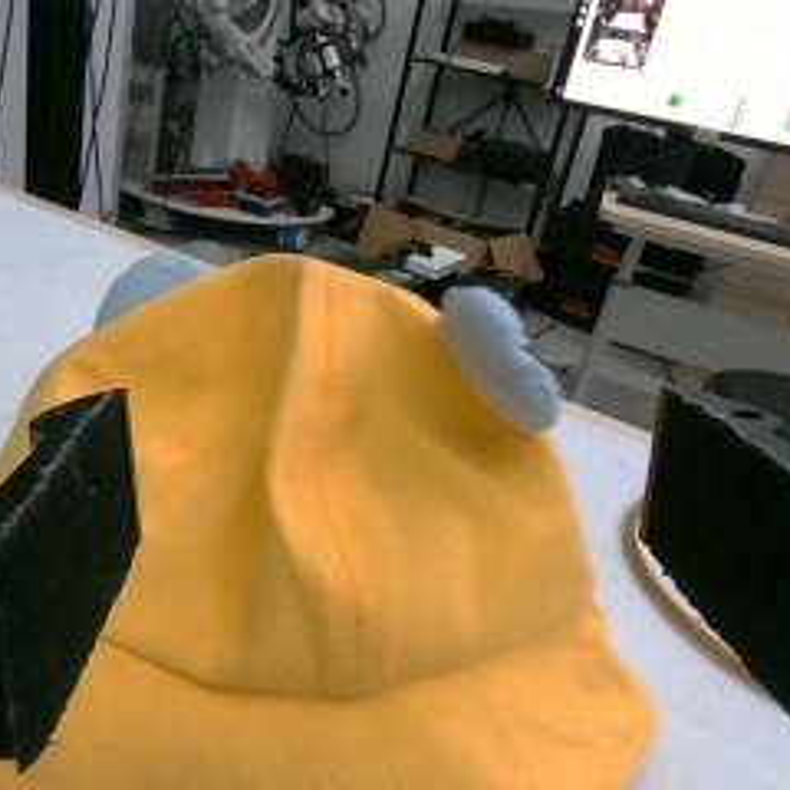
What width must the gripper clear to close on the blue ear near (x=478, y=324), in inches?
0.7 inches
